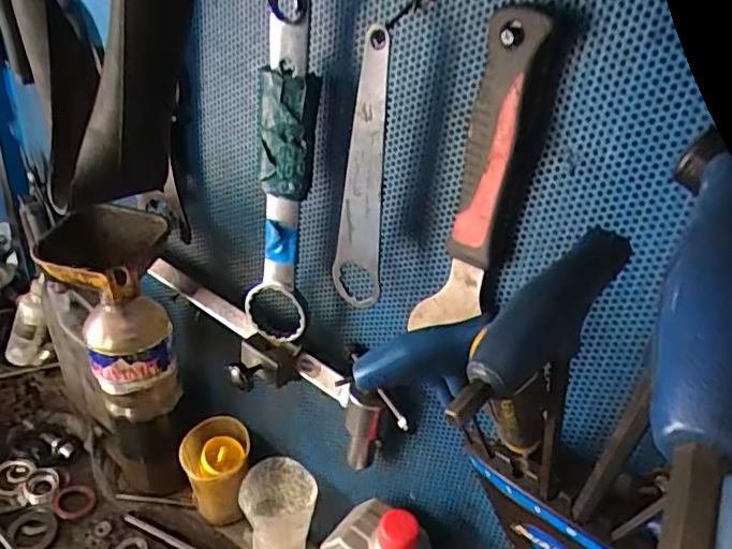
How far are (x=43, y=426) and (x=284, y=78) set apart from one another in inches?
21.57

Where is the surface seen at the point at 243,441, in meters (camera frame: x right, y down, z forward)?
(-0.126, 0.171, 0.636)

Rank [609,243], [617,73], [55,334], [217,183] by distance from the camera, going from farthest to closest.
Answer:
[55,334] → [217,183] → [617,73] → [609,243]

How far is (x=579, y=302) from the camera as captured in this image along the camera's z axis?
234 millimetres

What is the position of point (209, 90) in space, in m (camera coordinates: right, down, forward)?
(-0.117, -0.138, 0.466)

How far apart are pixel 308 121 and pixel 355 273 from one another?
0.348 feet

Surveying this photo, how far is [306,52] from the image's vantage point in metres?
0.392

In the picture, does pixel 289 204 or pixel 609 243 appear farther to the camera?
pixel 289 204

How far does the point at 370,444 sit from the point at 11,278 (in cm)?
60.3

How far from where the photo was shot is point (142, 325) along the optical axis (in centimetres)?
60.4

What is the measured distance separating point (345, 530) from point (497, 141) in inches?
12.96

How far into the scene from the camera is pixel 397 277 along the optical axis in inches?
17.25

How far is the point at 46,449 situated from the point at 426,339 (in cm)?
55.1

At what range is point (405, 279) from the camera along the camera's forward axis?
442mm

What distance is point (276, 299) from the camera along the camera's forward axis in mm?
536

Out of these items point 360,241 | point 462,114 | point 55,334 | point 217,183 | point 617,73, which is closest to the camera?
point 617,73

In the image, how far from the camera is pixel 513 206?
356 mm

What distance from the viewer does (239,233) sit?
0.566 meters

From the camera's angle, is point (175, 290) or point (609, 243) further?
point (175, 290)

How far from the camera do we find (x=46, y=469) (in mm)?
669

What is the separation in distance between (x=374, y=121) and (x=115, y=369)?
1.129 ft

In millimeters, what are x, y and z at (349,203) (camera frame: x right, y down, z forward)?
(-11, -46, 400)
